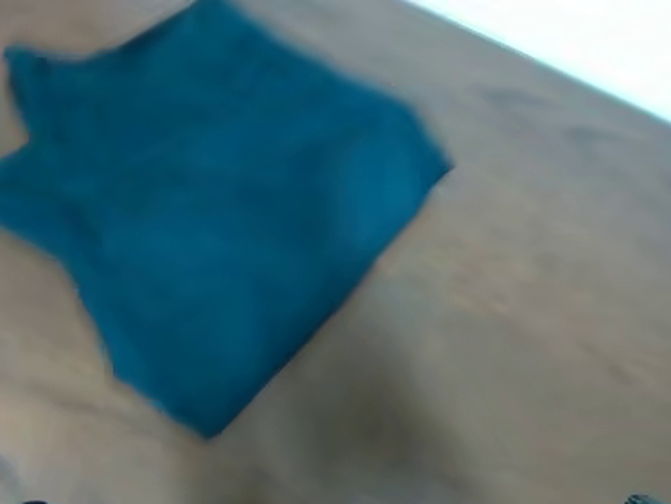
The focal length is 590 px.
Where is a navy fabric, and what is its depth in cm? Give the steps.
Position in the image: (219, 176)
Opposite edges: (30, 49), (338, 304)
Size in the image = √((338 - 30)² + (304 - 49)²) = 400 px
Physical size ≈ 25.9 cm
Distance from the camera = focal length · physical size / size in the image = 590 · 25.9 / 400 = 38.2 cm
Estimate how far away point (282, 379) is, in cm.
35.9
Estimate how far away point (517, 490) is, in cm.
35.3
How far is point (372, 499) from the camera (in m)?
0.332
